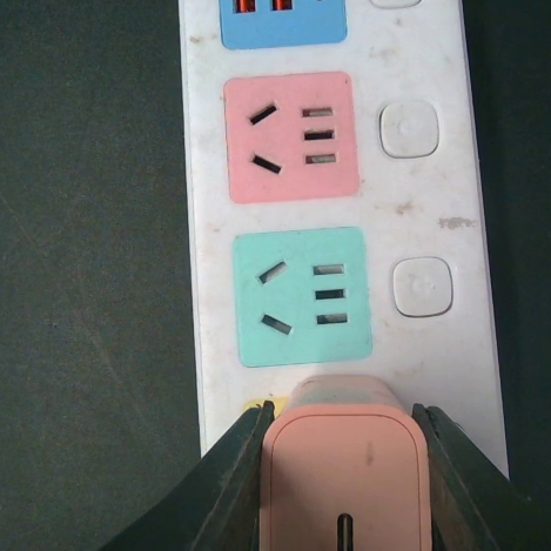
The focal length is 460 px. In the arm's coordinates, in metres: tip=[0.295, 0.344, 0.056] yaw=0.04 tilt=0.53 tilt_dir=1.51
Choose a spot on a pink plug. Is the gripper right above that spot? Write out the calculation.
Pink plug: at (344, 469)
Where the gripper would land: (343, 430)
Gap right in the picture ≈ -0.001 m
Gap up in the picture ≈ -0.001 m
Picture right, in the arm's axes = (cos(yaw), sin(yaw)) = (cos(0.04), sin(0.04)) = (0.999, 0.040)
Picture up, in the arm's axes = (-sin(yaw), cos(yaw)) = (-0.040, 0.999)
Move = gap right * picture right + gap up * picture up = -0.001 * (0.999, 0.040) + (-0.001) * (-0.040, 0.999) = (-0.001, -0.001) m
New position = tip + move = (0.295, 0.344) + (-0.001, -0.001) = (0.294, 0.343) m
Length of the move = sqrt((-0.001)^2 + (-0.001)^2) = 0.001 m
Lined up (within 0.02 m)? 0.001 < 0.02, so yes
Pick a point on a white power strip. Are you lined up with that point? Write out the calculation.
White power strip: at (452, 199)
Where the gripper would land: (343, 430)
Gap right in the picture ≈ 0.031 m
Gap up in the picture ≈ 0.055 m
Picture right, in the arm's axes = (cos(yaw), sin(yaw)) = (cos(0.04), sin(0.04)) = (0.999, 0.040)
Picture up, in the arm's axes = (-sin(yaw), cos(yaw)) = (-0.040, 0.999)
Move = gap right * picture right + gap up * picture up = 0.031 * (0.999, 0.040) + 0.055 * (-0.040, 0.999) = (0.029, 0.056) m
New position = tip + move = (0.295, 0.344) + (0.029, 0.056) = (0.324, 0.400) m
Length of the move = sqrt(0.029^2 + 0.056^2) = 0.063 m
Lined up (within 0.02 m)? 0.063 >= 0.02, so no
